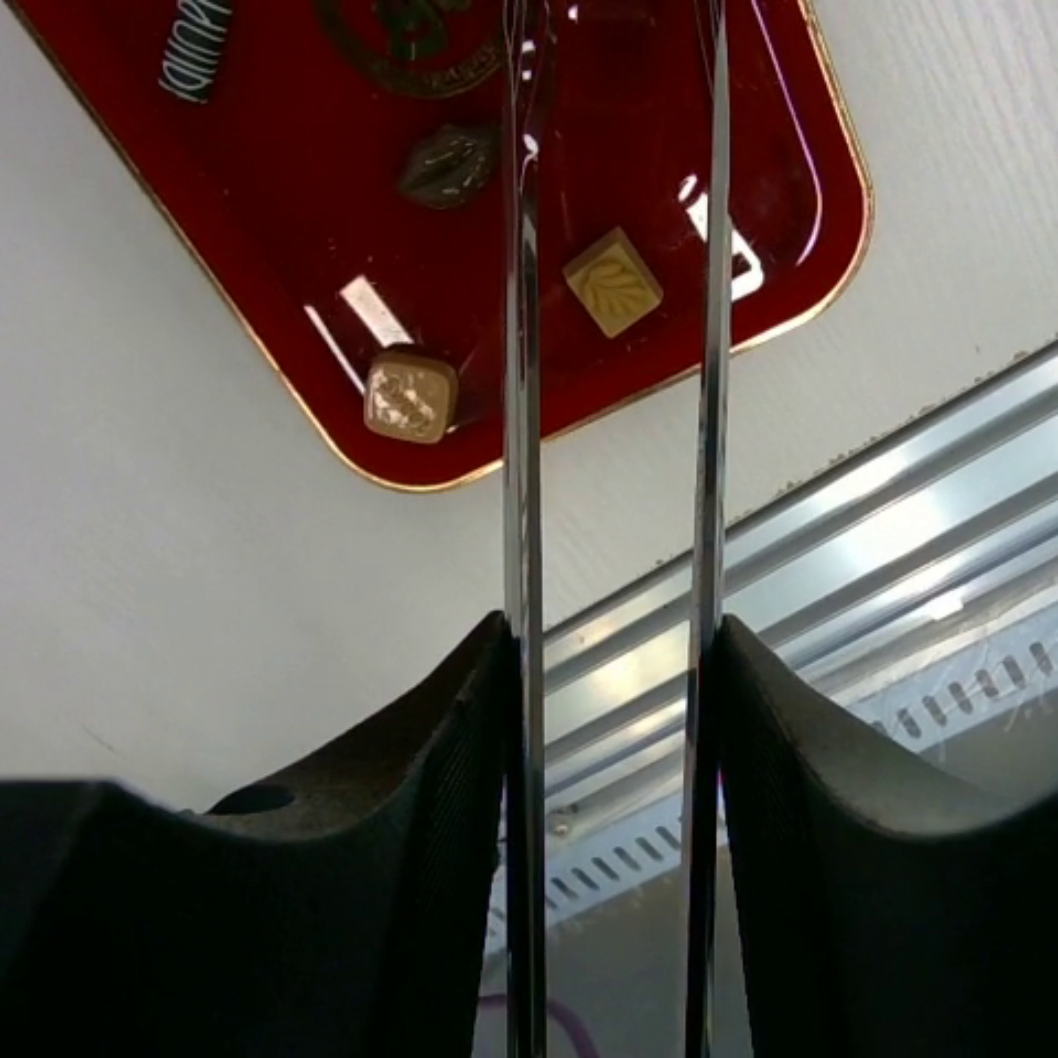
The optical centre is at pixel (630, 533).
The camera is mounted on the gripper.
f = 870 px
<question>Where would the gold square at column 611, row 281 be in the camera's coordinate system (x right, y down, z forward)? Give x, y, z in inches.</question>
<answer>(-0.2, -2.7, 9.2)</answer>
